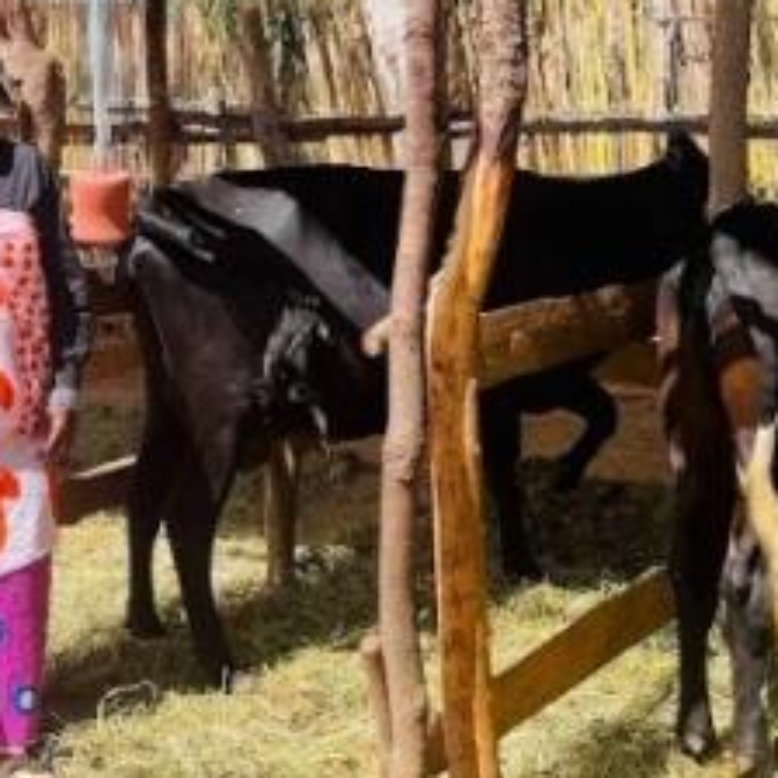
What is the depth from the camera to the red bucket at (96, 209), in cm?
375.6
